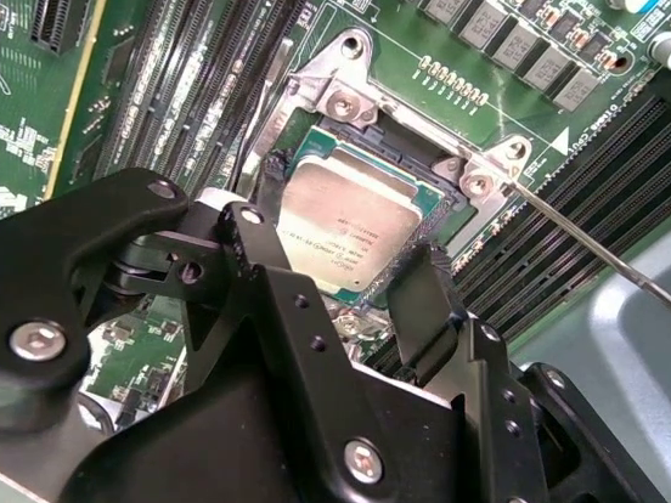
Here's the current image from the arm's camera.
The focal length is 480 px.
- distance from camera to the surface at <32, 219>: 3.0 inches
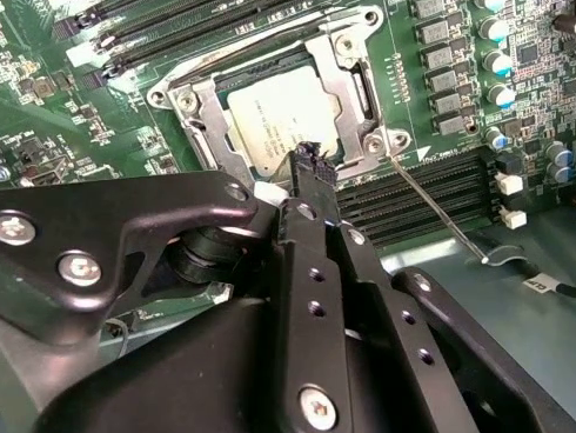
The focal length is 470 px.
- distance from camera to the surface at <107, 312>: 2.8 inches
